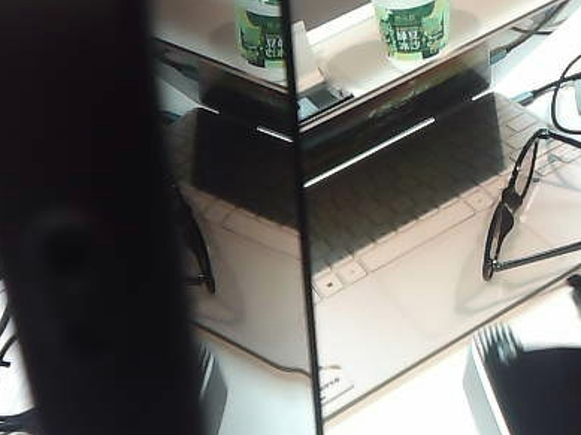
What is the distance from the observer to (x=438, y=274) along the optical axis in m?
0.474

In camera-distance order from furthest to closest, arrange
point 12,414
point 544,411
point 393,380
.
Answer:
point 12,414 > point 393,380 > point 544,411

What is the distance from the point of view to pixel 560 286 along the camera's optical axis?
1.462 ft

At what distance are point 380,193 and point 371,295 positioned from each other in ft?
0.348

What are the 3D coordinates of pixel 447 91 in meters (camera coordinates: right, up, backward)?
(0.119, 0.096, -0.507)

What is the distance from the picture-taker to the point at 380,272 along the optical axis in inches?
19.28

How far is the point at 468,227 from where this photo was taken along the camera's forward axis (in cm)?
49.9

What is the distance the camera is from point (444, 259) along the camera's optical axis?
19.03 inches

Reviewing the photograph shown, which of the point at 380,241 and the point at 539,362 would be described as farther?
the point at 380,241

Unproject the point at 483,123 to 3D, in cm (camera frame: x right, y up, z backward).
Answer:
(16.9, 8.3, -58.4)

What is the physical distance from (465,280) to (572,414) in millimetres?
227

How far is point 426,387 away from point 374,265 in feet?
0.351

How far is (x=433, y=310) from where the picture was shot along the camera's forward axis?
0.453 metres

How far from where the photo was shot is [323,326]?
0.469m

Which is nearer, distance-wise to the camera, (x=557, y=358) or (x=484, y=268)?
(x=557, y=358)

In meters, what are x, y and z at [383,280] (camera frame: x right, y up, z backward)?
(0.067, -0.045, -0.484)

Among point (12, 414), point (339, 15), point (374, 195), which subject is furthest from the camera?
point (339, 15)

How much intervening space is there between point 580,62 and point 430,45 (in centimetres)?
14.1

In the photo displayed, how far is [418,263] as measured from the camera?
19.14 inches

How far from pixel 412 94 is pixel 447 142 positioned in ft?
0.475

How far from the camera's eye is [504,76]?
2.083ft

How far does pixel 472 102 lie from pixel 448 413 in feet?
1.024

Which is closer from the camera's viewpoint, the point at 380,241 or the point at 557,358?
the point at 557,358
